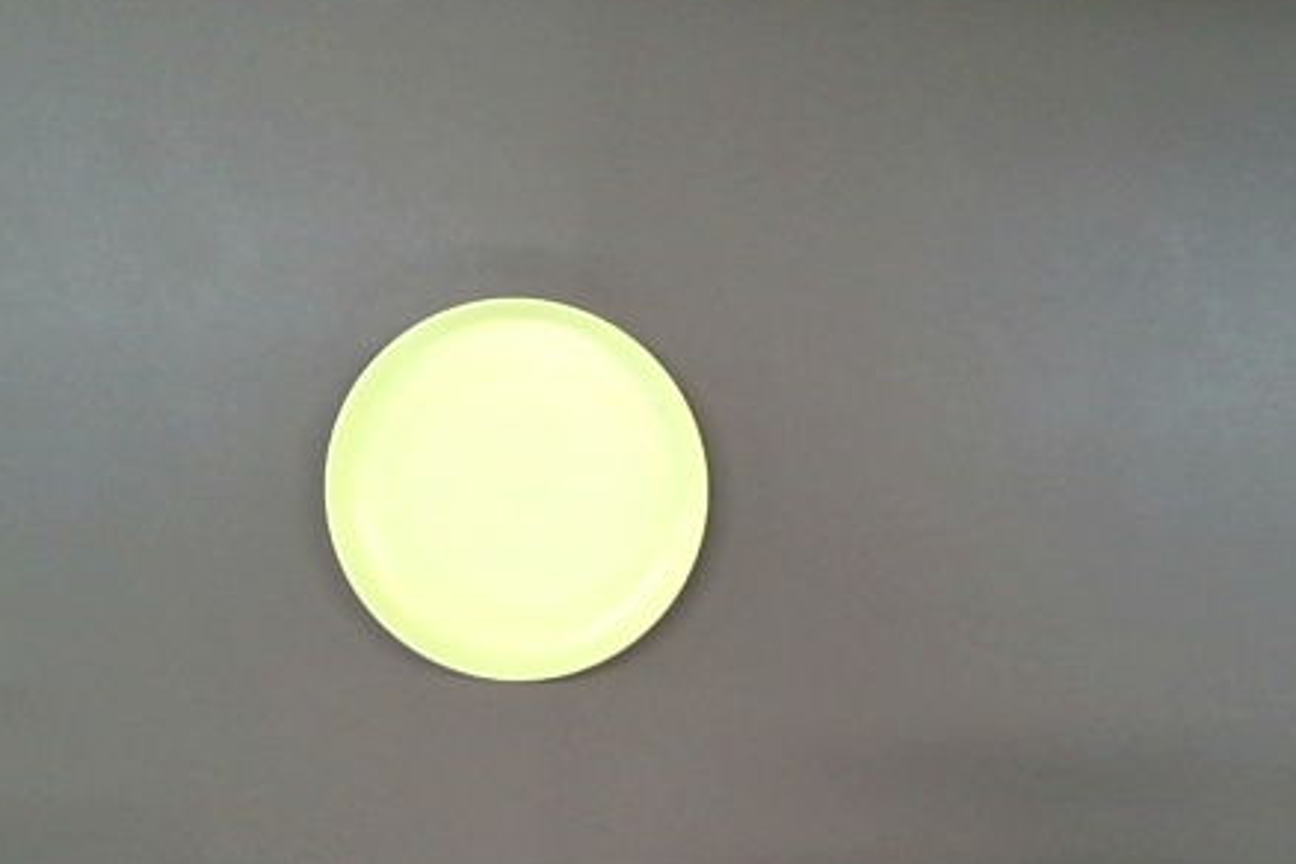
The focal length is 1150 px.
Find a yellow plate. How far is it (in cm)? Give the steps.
Position in the image: (516, 454)
Edge pixels: (324, 489), (705, 489)
Size in pixels = 705 - 324 = 381 px
Physical size ≈ 18.6 cm
Distance from the camera = focal length · physical size / size in pixels = 1150 · 18.6 / 381 = 56.1 cm
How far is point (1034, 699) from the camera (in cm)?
59.6
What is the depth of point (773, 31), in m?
0.550
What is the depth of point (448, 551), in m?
0.571
